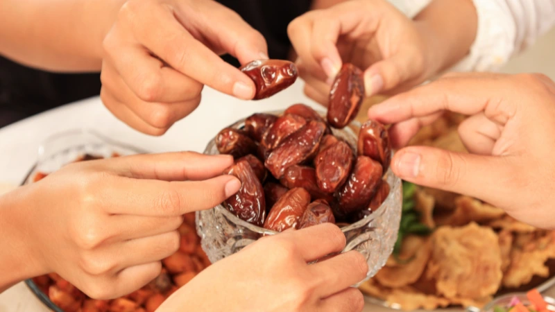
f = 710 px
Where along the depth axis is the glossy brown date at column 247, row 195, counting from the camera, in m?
That's 0.441 metres.
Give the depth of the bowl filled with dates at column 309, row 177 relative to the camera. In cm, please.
45.9 centimetres, roughly.
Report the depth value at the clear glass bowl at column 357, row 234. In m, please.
0.434 metres or so.
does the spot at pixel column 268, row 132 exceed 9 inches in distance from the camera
yes
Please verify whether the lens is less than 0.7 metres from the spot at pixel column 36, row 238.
yes
